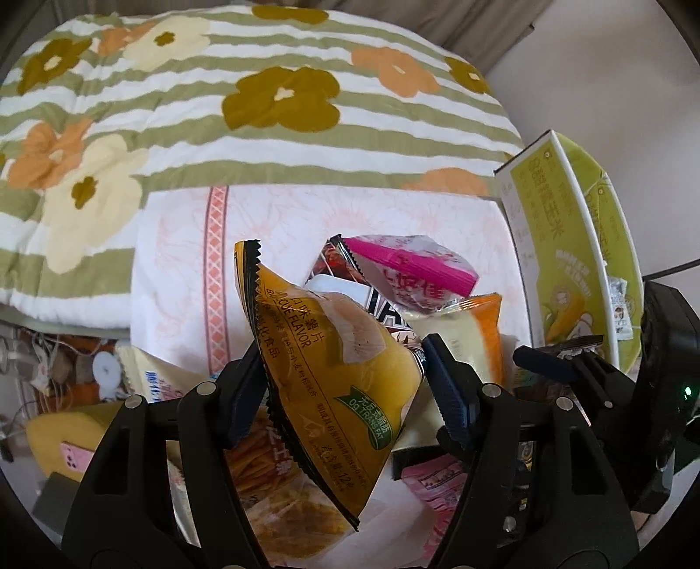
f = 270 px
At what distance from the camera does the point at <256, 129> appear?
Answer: 45.5 centimeters
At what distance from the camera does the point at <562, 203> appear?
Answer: 23.4 centimeters
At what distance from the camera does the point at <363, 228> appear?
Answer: 25.2 centimeters
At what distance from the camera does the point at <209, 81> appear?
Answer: 45.3 centimeters
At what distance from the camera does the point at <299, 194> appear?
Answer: 24.3 centimeters
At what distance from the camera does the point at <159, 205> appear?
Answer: 19.4 centimeters
